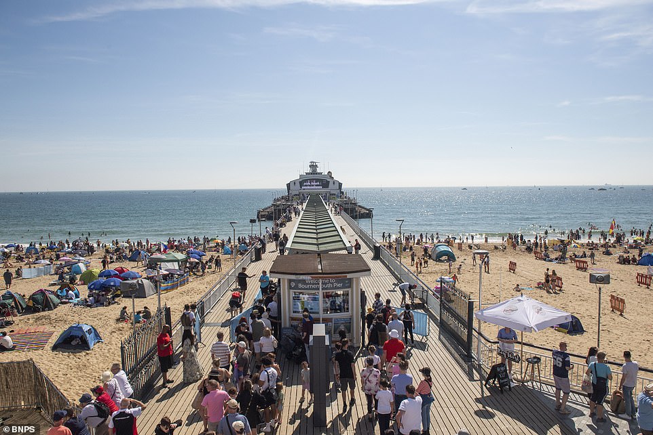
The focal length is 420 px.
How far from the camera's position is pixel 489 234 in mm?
67750

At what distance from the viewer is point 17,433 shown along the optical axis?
27.5 feet

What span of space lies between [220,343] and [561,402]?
653 cm

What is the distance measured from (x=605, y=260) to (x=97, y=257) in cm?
4898

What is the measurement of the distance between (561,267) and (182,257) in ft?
93.3

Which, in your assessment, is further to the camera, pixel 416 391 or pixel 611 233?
pixel 611 233

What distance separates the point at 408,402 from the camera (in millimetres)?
5848

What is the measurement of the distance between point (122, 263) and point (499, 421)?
38.0 meters

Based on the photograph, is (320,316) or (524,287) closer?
(320,316)

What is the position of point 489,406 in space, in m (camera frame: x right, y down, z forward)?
(3.05, 3.54, 7.85)

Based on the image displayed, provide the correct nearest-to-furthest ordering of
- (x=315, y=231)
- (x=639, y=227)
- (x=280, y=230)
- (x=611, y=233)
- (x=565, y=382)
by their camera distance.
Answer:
(x=565, y=382) < (x=315, y=231) < (x=280, y=230) < (x=611, y=233) < (x=639, y=227)

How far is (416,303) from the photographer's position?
14.3m

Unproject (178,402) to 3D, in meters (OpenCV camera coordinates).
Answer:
(-2.82, 3.54, 8.03)

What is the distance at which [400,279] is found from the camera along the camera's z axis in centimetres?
1816

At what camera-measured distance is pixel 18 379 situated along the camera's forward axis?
936 cm

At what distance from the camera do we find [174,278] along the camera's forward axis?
27.2 meters

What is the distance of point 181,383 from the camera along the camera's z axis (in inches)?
348

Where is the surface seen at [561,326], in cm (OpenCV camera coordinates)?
(880, 409, 1580)

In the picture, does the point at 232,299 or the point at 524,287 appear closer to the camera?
the point at 232,299

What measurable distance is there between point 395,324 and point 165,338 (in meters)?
4.92

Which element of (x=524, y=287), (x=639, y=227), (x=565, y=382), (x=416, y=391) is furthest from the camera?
(x=639, y=227)

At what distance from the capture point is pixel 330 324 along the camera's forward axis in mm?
10125

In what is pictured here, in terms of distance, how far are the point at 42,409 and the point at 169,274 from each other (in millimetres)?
18550
